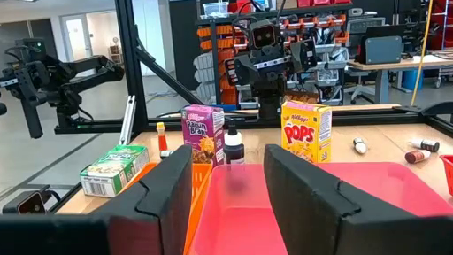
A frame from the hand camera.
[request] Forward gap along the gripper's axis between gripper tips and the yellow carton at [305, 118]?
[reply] 34.2 cm
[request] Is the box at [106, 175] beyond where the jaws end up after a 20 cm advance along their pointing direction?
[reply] yes
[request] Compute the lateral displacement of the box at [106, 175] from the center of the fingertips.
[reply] 16.7 cm left
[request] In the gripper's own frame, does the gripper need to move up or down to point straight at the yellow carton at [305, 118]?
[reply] down
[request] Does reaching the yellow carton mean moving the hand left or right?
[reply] right
